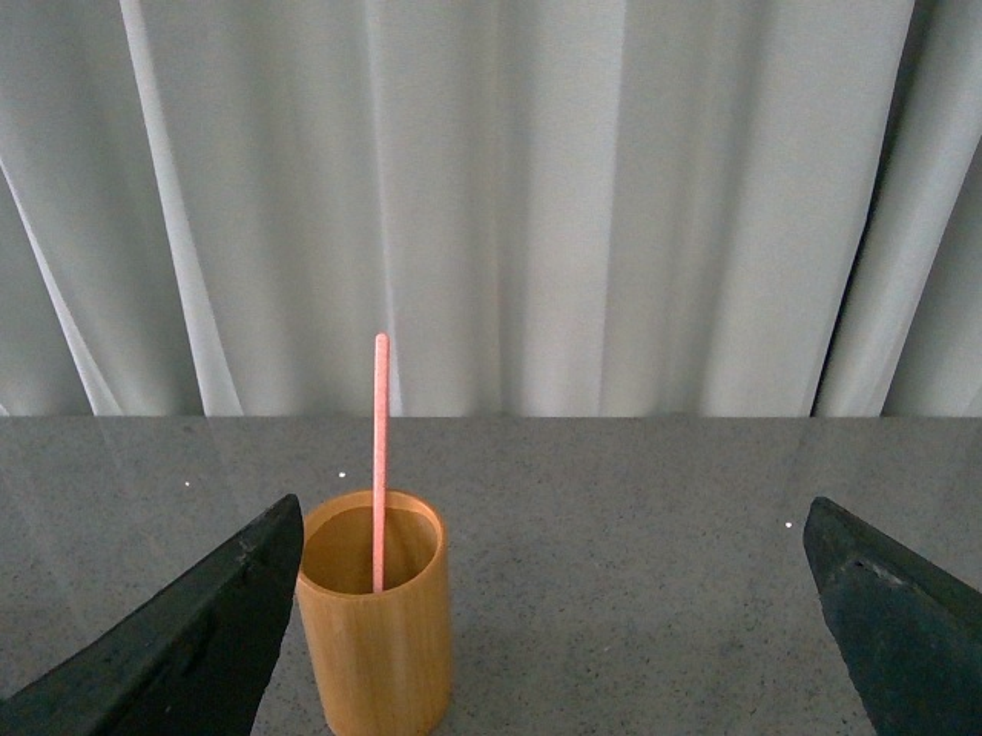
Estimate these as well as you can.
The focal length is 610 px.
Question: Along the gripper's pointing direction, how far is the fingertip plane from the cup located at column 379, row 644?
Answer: Estimated 11.9 cm.

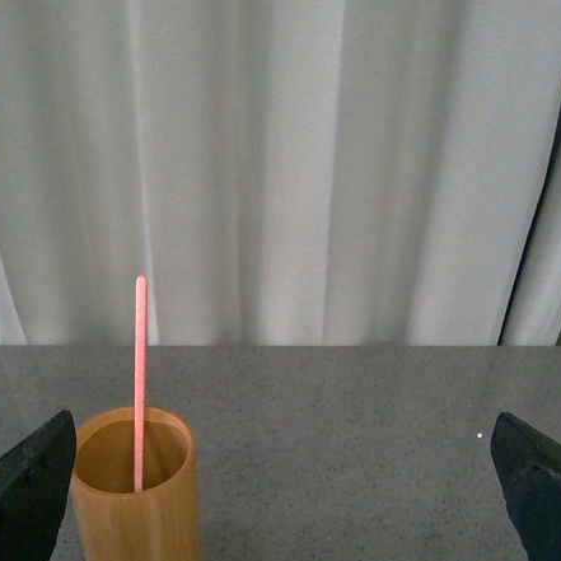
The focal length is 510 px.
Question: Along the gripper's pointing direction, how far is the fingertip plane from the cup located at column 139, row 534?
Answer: Estimated 11.9 cm.

